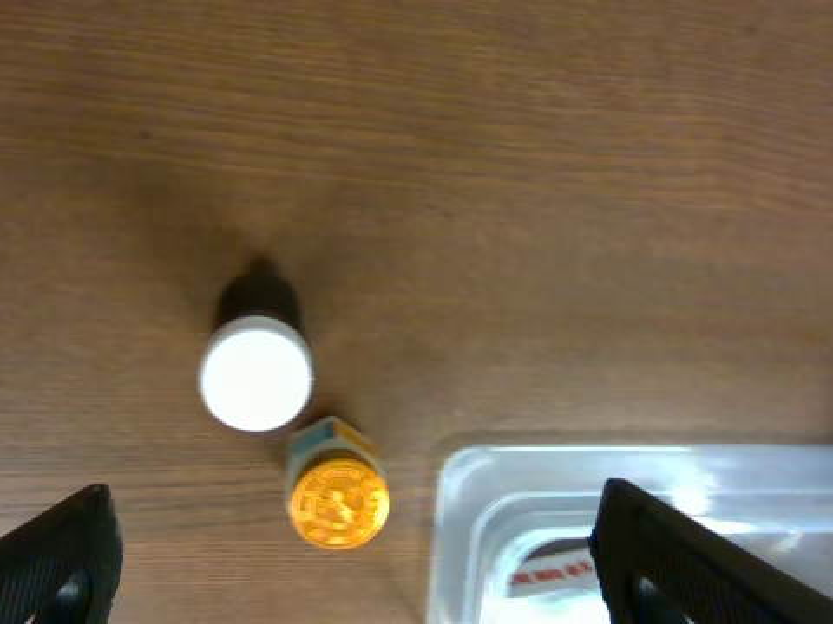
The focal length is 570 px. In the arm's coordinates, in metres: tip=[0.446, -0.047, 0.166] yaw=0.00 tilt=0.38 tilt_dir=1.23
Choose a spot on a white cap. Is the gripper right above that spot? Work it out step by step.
White cap: at (254, 371)
Going straight down, the gripper lands at: (312, 349)
Gap right in the picture ≈ -0.021 m
Gap up in the picture ≈ 0.012 m (as if seen from straight overhead; perspective puts the point's pixel below the landing spot)
Picture right, in the arm's axes = (cos(yaw), sin(yaw)) = (cos(0.00), sin(0.00)) = (1.000, 0.000)
Picture up, in the arm's axes = (-sin(yaw), cos(yaw)) = (0.000, 1.000)
Move = gap right × picture right + gap up × picture up = -0.021 × (1.000, 0.000) + 0.012 × (0.000, 1.000) = (-0.021, 0.012) m
Target = tip + move = (0.446, -0.047) + (-0.021, 0.012) = (0.425, -0.035) m
Length of the move = √((-0.021)² + 0.012²) = 0.024 m
Lined up (within 0.02 m)? 0.024 ≥ 0.02, so no
